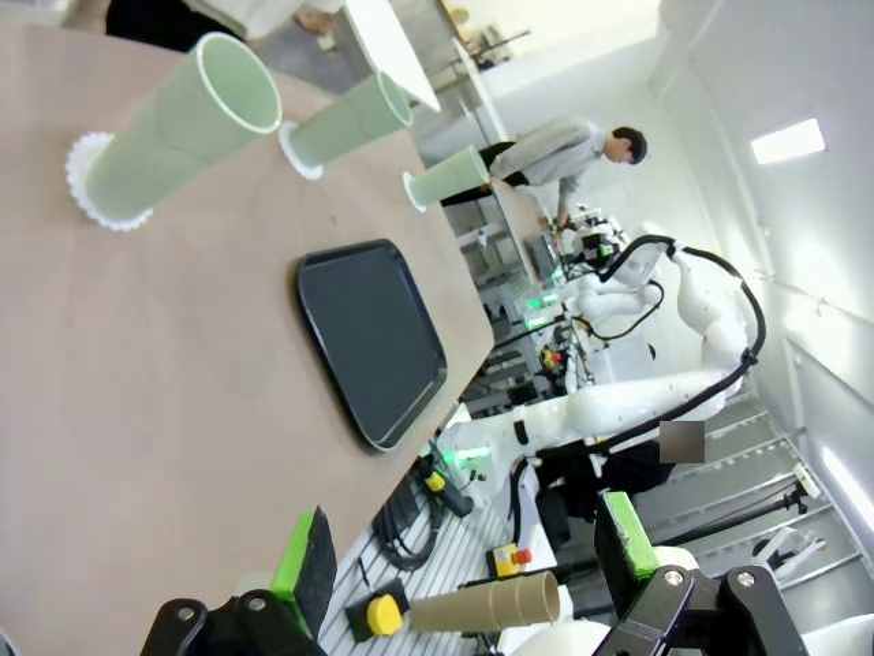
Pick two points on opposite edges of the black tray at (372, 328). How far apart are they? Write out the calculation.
Real size ≈ 26.0 cm
Edges: (337, 250), (412, 420)
Size in the image = √((412 − 337)² + (420 − 250)²) = 186 px
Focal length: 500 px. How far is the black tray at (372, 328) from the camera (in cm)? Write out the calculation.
Depth = focal length × real size / size in the image = 500 × 26.0 / 186 = 69.9 cm
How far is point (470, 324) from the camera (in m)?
1.115
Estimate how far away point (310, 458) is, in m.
0.491
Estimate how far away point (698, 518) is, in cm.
347.3
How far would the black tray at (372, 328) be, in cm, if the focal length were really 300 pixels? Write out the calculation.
Depth = focal length × real size / size in the image = 300 × 26.0 / 186 = 41.9 cm
